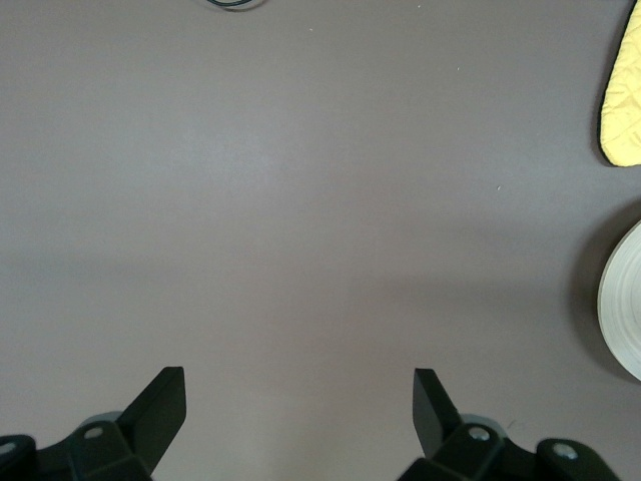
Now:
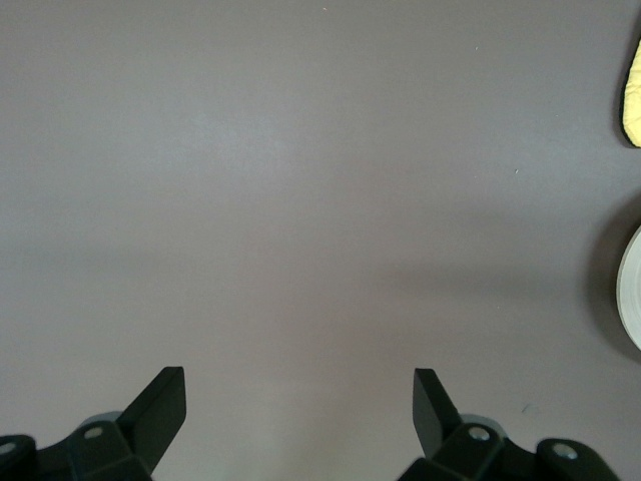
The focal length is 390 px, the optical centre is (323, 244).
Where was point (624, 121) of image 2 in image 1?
[601, 141]
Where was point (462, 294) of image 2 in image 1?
[446, 308]
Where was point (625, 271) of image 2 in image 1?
[605, 286]
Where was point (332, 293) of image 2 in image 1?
[317, 306]
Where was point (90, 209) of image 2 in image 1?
[79, 222]
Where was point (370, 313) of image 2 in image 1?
[355, 326]
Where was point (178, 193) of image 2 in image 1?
[166, 207]
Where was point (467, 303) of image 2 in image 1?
[451, 317]
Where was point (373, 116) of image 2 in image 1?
[358, 133]
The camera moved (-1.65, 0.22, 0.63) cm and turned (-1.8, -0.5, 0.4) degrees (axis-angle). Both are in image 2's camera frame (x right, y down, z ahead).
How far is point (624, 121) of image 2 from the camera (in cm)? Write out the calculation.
In image 1: (601, 141)
Lens distortion: small
Corrected for the turn = (601, 141) rotated by (1.8, 0.5, -0.4) degrees = (608, 125)
Disparity in x = 608 - 624 = -16 px
Pixels from centre = 608 - 323 = 285 px
Depth = (focal length · move right - pixels from centre · move ahead) / disparity = (390 · (-1.65) - 285 · 0.63) / (-16) = (-643.5 - 179.55) / (-16) = -823.05 / (-16) = 51.4 cm
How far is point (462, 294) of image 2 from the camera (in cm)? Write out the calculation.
In image 1: (446, 308)
Lens distortion: small
Corrected for the turn = (446, 308) rotated by (1.8, 0.5, -0.4) degrees = (450, 295)
Disparity in x = 450 - 462 = -12 px
Pixels from centre = 450 - 323 = 127 px
Depth = (focal length · move right - pixels from centre · move ahead) / disparity = (390 · (-1.65) - 127 · 0.63) / (-12) = (-643.5 - 80.01) / (-12) = -723.51 / (-12) = 60.3 cm
